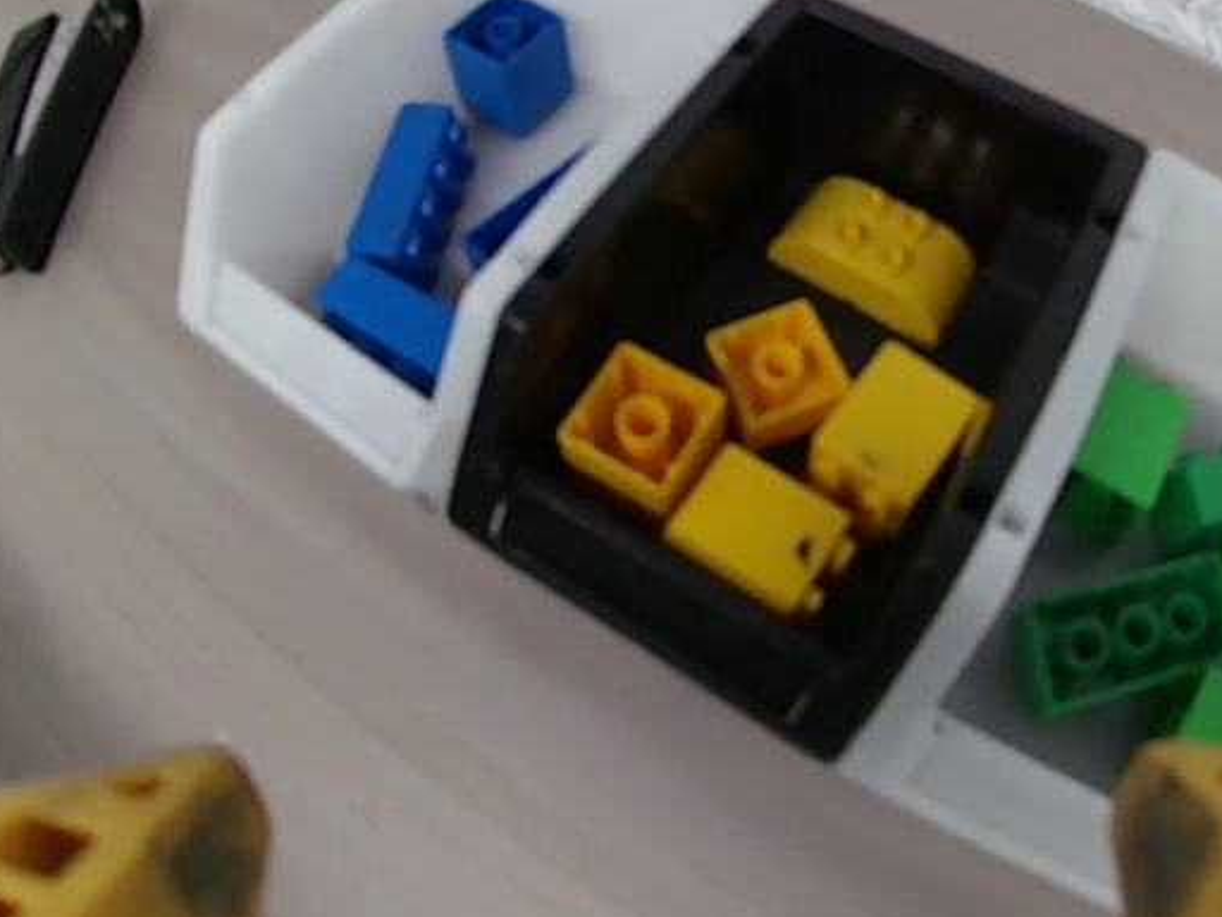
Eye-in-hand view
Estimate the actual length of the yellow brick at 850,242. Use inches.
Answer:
2.3 inches
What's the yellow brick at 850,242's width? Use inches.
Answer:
1.4 inches
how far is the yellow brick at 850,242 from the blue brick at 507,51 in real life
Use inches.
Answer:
5.4 inches
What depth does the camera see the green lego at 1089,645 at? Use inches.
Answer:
9.6 inches
